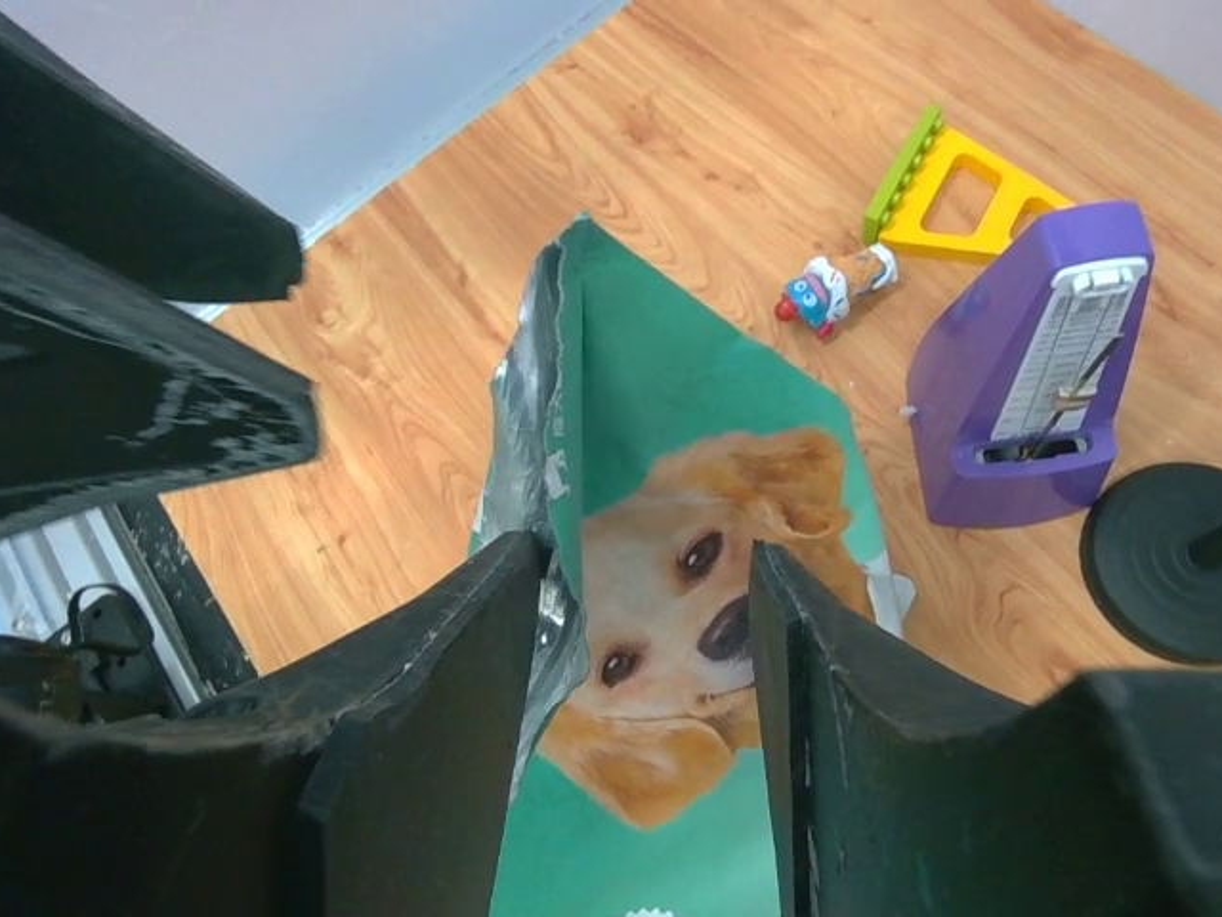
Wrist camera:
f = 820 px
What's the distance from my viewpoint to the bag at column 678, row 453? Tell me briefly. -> The bag at column 678, row 453 sits about 7.2 inches away.
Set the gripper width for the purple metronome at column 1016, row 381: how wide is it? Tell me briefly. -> Around 4.1 inches across.
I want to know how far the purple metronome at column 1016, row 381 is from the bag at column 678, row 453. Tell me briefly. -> Close to 9.4 inches.
